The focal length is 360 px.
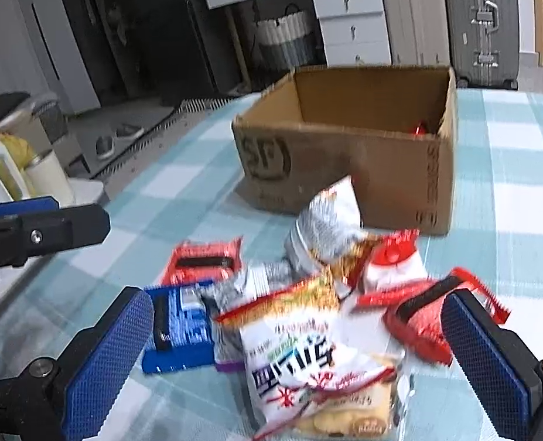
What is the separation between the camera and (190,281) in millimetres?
333

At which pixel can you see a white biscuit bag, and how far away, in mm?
[321,380], 189 mm

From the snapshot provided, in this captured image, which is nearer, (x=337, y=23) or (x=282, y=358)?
(x=282, y=358)

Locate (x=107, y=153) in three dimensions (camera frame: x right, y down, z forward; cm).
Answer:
(-108.9, -42.5, 217.5)

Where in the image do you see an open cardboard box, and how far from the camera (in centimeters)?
(338, 151), 31.9 centimeters

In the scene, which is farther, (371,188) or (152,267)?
(152,267)

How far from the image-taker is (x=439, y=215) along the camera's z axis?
0.308m

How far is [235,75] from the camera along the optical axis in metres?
2.427

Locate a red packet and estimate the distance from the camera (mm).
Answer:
(421, 309), 238 mm

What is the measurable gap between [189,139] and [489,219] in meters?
0.542

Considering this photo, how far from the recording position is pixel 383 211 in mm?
336

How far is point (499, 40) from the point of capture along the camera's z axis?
4.967ft

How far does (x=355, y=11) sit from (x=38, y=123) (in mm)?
1807

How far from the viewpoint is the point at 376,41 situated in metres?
1.930

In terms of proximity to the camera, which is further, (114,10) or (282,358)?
(114,10)

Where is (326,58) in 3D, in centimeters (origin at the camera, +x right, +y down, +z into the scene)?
(33.9, -101.6, 209.0)

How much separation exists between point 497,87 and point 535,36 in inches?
30.79

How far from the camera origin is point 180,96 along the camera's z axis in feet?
8.304

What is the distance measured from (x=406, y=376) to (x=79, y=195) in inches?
34.34

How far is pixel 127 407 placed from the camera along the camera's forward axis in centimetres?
26.0
